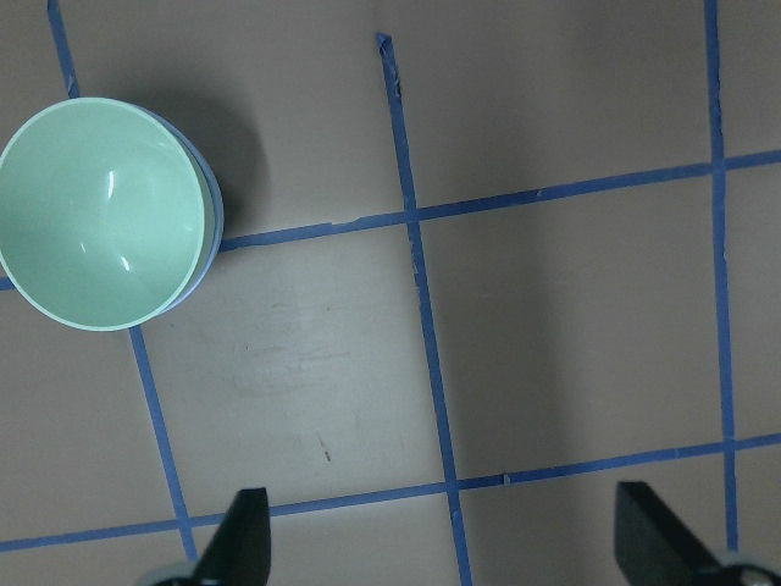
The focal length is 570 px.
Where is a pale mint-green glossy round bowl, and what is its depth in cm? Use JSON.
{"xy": [106, 206], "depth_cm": 43.8}
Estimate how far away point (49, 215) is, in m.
0.414
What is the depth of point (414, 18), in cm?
42.0
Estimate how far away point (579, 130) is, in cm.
43.6
